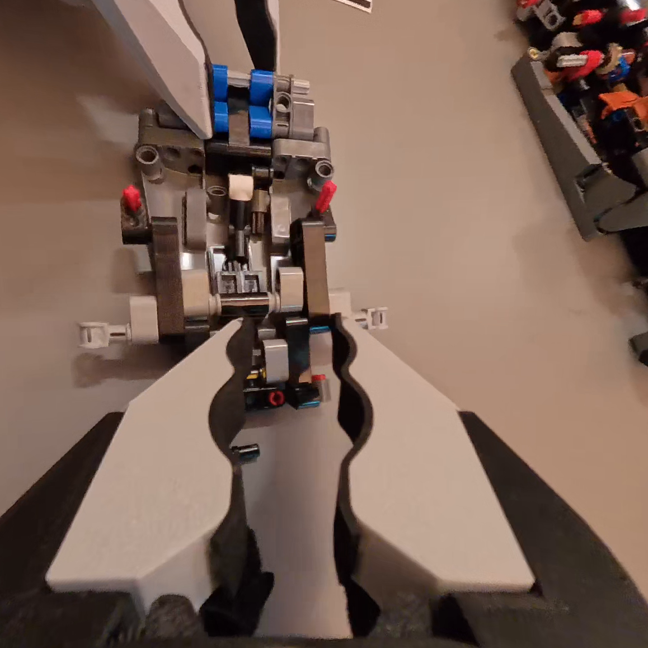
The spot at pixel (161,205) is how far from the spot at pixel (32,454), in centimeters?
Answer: It comes to 9.5 cm.
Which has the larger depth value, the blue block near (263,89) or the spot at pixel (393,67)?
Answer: My answer is the spot at pixel (393,67).
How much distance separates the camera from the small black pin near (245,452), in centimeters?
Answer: About 14.8 cm.
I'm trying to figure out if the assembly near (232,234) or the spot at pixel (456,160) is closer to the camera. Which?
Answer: The closer one is the assembly near (232,234).
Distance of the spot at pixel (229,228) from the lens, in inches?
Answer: 6.5 in, roughly.
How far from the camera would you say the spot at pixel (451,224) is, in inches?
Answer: 8.5 in or so.
